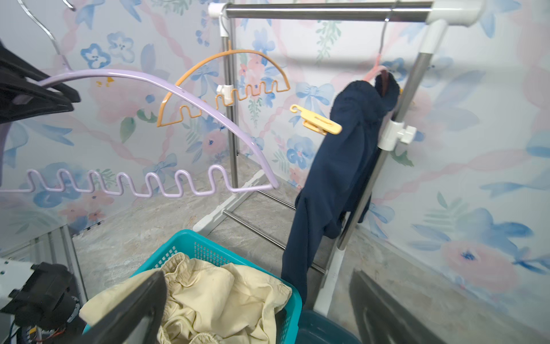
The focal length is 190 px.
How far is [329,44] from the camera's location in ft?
1.874

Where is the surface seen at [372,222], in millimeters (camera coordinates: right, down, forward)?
(388, 166, 683)

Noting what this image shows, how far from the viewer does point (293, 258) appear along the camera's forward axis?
357 mm

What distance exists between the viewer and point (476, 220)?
1.592 ft

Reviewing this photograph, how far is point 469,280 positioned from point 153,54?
1135 millimetres

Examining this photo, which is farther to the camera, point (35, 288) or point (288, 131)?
point (288, 131)

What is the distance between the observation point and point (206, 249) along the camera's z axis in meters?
0.502

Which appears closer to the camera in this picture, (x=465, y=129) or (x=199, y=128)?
(x=465, y=129)

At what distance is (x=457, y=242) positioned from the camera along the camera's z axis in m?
0.531

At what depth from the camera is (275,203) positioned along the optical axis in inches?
30.15

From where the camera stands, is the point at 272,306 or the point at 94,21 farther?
the point at 94,21

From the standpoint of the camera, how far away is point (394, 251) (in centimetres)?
62.1

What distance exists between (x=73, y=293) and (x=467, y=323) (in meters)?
0.990

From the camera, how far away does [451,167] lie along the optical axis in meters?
0.483

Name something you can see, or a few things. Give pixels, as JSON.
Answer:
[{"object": "bare lilac hanger", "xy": [166, 86]}]

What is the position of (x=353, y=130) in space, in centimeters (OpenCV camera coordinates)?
(12.9, -5.6, 27.4)

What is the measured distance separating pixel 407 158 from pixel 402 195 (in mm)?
115

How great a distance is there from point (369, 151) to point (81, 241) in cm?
84.7
